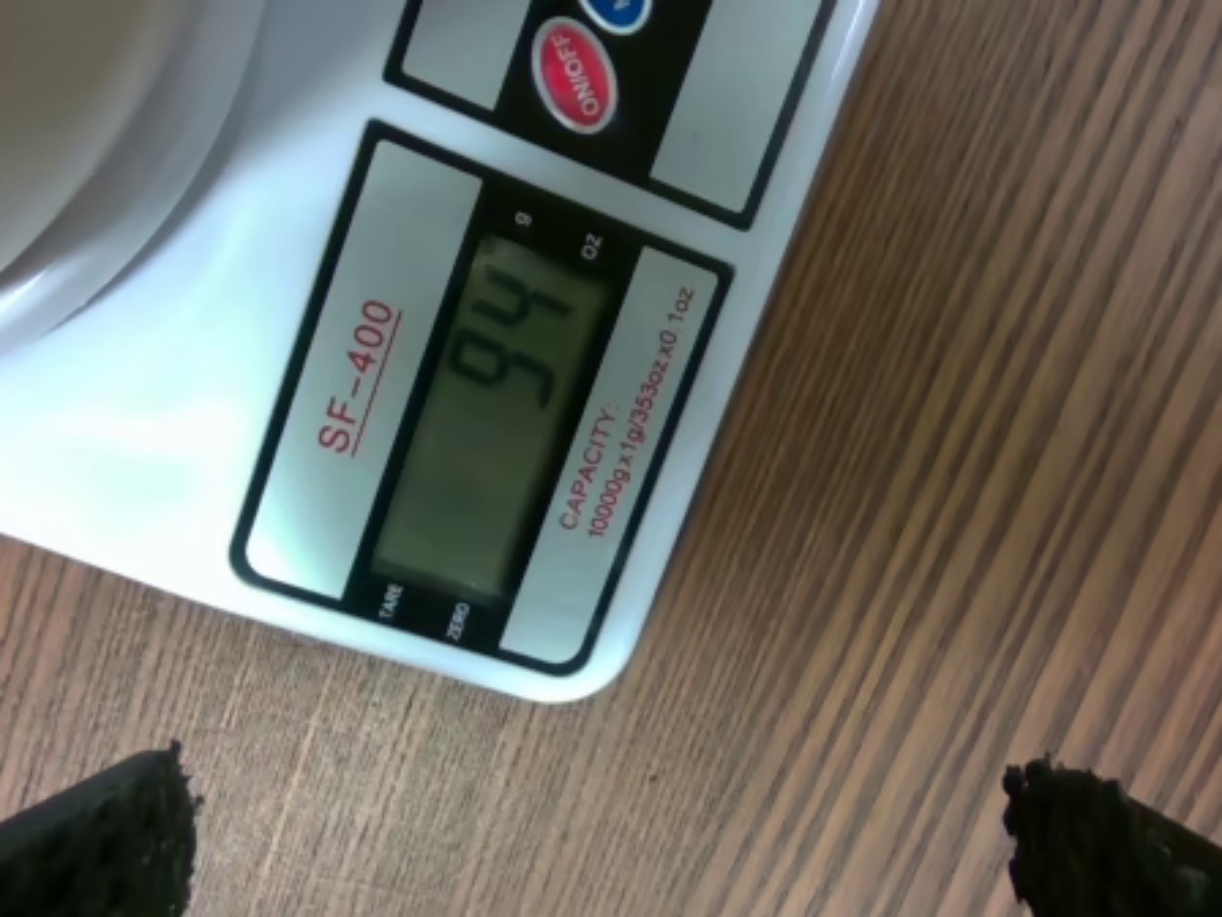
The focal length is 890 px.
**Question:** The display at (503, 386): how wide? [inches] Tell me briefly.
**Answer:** To fit around the display at (503, 386), the fingers should spread 0.8 inches.

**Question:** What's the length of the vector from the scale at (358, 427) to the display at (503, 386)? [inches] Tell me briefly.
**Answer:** The distance of the scale at (358, 427) from the display at (503, 386) is about 0.8 inches.

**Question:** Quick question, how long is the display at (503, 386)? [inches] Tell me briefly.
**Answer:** The longest side of the display at (503, 386) is approximately 2.0 inches.

